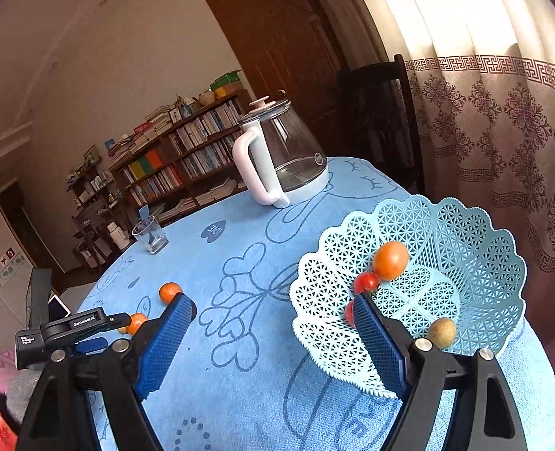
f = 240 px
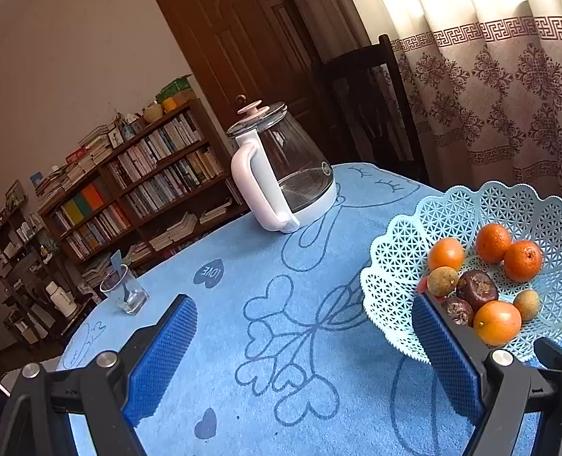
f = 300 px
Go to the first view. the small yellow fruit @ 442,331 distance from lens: 6 in
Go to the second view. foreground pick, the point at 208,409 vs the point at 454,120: the point at 208,409
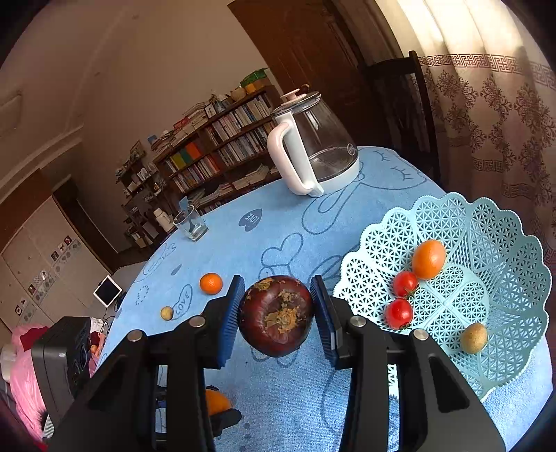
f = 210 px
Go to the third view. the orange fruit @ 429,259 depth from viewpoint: 7 in
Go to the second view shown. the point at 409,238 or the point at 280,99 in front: the point at 409,238
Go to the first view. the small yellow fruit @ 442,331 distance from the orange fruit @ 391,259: 4 in
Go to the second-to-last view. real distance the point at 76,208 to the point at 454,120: 100 in
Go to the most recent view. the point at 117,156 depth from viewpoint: 98 in
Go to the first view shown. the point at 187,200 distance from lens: 89 in
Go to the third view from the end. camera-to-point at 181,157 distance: 79 in
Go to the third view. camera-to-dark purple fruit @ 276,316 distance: 4 in
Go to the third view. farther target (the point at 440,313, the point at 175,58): the point at 175,58
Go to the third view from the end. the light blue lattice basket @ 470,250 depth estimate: 7 in
